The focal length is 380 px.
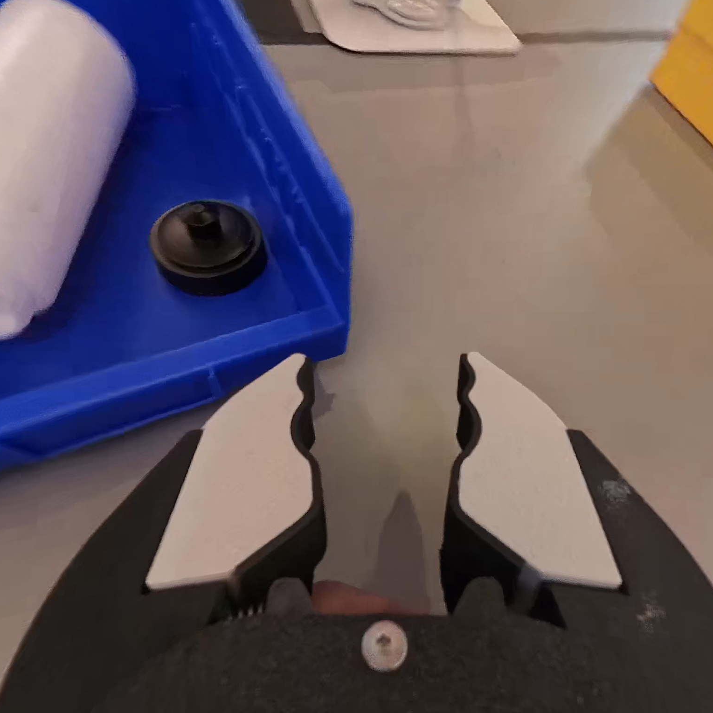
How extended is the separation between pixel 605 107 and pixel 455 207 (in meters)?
0.259

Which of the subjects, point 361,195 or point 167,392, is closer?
point 167,392

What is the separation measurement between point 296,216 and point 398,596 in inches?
7.35

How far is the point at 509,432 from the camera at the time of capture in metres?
0.086

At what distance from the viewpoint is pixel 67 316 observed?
0.760 feet

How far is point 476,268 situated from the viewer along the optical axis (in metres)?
0.269

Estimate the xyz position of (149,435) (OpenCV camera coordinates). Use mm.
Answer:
(-103, 42, 200)

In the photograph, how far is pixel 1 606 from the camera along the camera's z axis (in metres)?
0.161

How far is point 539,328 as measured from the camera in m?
0.244

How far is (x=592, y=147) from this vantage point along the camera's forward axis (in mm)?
359

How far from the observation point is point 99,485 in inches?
7.32

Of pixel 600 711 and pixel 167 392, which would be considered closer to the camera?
pixel 600 711

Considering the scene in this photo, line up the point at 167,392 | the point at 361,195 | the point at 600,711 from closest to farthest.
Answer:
the point at 600,711 → the point at 167,392 → the point at 361,195

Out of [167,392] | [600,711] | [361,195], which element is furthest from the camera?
[361,195]

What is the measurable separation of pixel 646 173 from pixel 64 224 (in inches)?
17.91

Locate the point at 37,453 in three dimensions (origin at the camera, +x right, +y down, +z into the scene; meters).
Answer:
(-0.130, 0.042, 0.166)

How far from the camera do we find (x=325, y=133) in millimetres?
341

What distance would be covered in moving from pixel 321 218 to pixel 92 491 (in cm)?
16.4

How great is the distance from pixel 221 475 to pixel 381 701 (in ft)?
0.169

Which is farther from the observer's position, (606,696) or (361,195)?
(361,195)

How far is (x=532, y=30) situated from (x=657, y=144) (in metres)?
0.235

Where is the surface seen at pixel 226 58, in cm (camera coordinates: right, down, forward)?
(-7.0, -16.5, 23.3)

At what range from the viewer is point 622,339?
0.796ft
